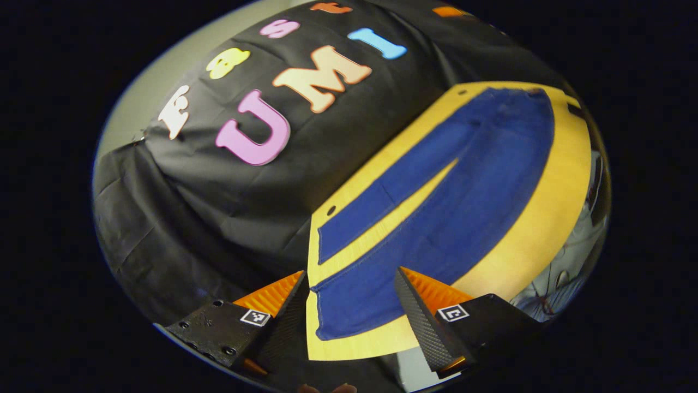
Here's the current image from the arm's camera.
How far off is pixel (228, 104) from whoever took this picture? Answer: 49.3 cm.
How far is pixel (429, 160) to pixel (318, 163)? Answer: ~45.1 cm
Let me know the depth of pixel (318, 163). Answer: The depth is 71.0 cm.
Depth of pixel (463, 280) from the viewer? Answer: 17.8 cm, roughly.
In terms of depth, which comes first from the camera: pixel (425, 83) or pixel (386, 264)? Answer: That would be pixel (386, 264).
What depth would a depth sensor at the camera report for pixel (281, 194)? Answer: 73.9 cm or so.
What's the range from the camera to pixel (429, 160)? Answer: 42.8 cm.
